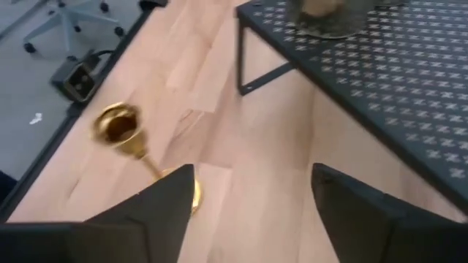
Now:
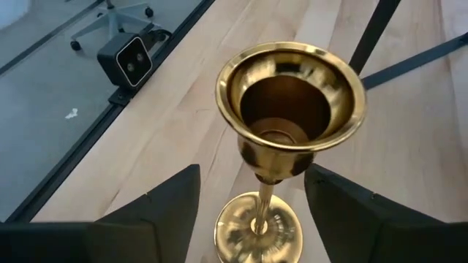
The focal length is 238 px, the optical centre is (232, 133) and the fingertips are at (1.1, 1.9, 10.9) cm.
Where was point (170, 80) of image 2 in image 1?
[112, 92]
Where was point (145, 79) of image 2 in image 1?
[92, 93]
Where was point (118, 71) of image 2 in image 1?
[68, 92]
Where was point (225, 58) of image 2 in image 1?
[158, 71]
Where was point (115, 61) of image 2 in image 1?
[64, 85]
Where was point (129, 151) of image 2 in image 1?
[85, 150]
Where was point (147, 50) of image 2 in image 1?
[91, 70]
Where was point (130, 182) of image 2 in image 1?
[89, 173]
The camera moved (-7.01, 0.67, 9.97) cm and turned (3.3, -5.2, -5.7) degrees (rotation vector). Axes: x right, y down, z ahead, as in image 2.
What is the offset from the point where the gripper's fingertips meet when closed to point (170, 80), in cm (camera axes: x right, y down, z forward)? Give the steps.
Match in image 1: (112, 92)
Lens distortion: small
Corrected for the turn = (112, 92) rotated by (-3.3, 5.2, 5.7) degrees = (143, 97)
Parallax in x = 143 - 170 = -27 px
Pixels from centre = 143 - 232 = -89 px
Depth = (focal length * move right - pixels from centre * move ahead) / parallax = (238 * (-7.01) - (-89) * 9.97) / (-27) = (-1668.38 - (-887.33)) / (-27) = -781.05 / (-27) = 28.9 cm
Right of the camera = (x - centre x) * depth / focal length = (170 - 232) * 28.9 / 238 = -7.5 cm
Down from the camera = (y - centre y) * depth / focal length = (80 - 133) * 28.9 / 238 = -6.4 cm
From the fingertips = (right, down, depth) - fingertips = (-7.5, -6.4, 28.9) - (1.1, 1.9, 10.9) = (-8.6, -8.3, 18.0) cm
Between the fingers? no
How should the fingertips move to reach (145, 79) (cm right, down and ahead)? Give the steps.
Match in image 1: (92, 93)
Lens distortion: small
Corrected for the turn = (92, 93) rotated by (-3.3, 5.2, 5.7) degrees = (124, 97)
Parallax in x = 124 - 145 = -21 px
Pixels from centre = 124 - 232 = -108 px
Depth = (focal length * move right - pixels from centre * move ahead) / parallax = (238 * (-7.01) - (-108) * 9.97) / (-21) = (-1668.38 - (-1076.76)) / (-21) = -591.62 / (-21) = 28.2 cm
Right of the camera = (x - centre x) * depth / focal length = (145 - 232) * 28.2 / 238 = -10.3 cm
Down from the camera = (y - centre y) * depth / focal length = (79 - 133) * 28.2 / 238 = -6.4 cm
From the fingertips = (right, down, depth) - fingertips = (-10.3, -6.4, 28.2) - (1.1, 1.9, 10.9) = (-11.4, -8.3, 17.3) cm
Between the fingers? no
